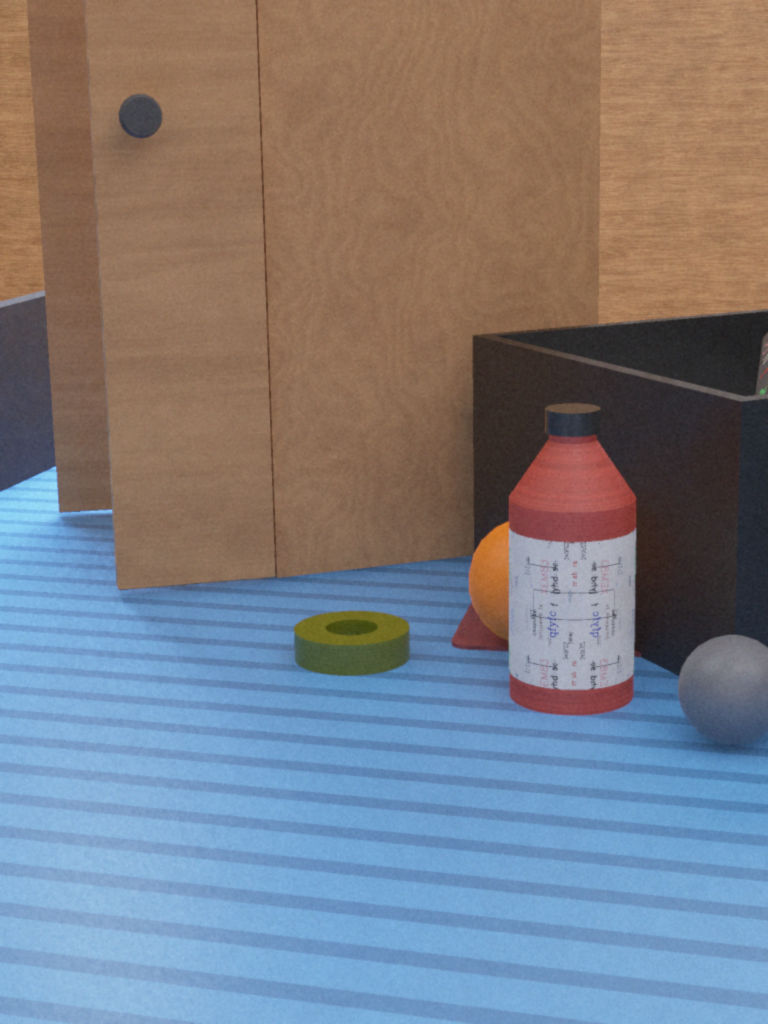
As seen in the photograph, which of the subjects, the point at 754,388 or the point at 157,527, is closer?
the point at 157,527

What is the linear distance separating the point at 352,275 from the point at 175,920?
0.584 m

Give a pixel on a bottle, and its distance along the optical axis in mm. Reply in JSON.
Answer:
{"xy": [572, 574], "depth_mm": 967}

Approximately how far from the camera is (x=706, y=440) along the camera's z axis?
994 millimetres

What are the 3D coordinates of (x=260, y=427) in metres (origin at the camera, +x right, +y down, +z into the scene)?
(-0.084, -0.058, 1.225)

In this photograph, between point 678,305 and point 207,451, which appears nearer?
point 207,451

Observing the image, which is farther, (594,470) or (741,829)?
(594,470)

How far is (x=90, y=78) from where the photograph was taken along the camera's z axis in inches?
45.14

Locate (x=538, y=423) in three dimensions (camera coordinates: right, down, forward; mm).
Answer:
(99, -57, 1158)

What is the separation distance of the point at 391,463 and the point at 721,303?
11.561 feet

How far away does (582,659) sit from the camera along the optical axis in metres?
0.978

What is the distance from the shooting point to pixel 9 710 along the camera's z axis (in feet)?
3.317

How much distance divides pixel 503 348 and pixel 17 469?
564 millimetres

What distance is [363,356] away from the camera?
1245 mm

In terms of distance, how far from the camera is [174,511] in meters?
1.223

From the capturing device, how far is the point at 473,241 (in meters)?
1.255

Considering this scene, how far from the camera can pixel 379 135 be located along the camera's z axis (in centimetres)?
121.5

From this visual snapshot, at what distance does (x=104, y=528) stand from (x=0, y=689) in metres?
0.382
